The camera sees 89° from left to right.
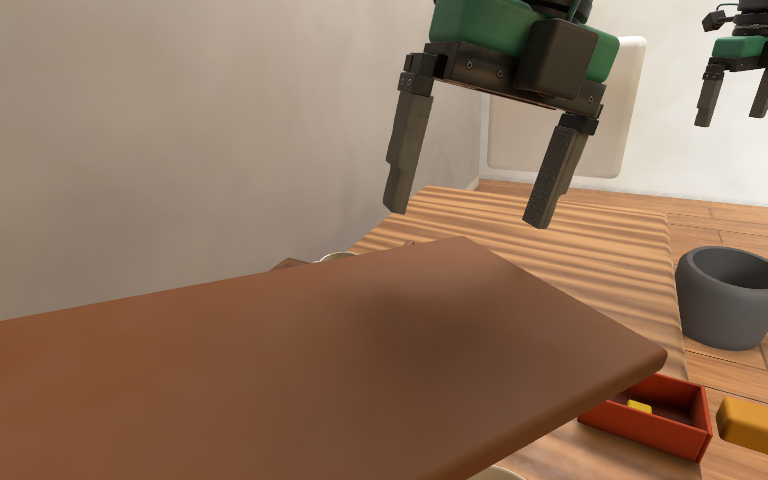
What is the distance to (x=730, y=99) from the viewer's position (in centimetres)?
250.4

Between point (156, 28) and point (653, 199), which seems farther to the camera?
point (653, 199)

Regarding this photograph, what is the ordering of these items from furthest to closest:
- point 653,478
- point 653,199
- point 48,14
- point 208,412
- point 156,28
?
1. point 653,199
2. point 156,28
3. point 48,14
4. point 653,478
5. point 208,412

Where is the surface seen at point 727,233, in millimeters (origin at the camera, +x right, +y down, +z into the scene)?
(2077, -39, 2384)

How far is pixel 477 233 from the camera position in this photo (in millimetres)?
1044

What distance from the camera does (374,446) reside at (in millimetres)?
152

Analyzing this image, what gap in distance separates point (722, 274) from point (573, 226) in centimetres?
121.9

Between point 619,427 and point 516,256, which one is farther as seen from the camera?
point 516,256

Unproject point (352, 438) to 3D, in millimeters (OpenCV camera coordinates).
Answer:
(-12, 78, 155)

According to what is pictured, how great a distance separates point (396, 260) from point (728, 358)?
6.173ft

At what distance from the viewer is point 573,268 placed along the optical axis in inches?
34.07

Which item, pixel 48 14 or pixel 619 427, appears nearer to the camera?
pixel 619 427

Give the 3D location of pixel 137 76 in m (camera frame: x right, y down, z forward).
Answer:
(-0.550, -0.365, 0.880)

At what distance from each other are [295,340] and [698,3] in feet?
10.747

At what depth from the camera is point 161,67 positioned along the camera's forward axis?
92.2 centimetres

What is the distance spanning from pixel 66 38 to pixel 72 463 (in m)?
0.923

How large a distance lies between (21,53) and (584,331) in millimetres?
981

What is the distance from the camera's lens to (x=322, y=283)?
0.264 metres

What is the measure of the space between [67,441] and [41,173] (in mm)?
844

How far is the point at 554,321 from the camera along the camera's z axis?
239mm

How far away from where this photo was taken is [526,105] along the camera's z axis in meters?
1.429

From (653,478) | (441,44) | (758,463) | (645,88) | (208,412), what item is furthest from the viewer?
(645,88)

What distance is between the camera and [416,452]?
0.151 m
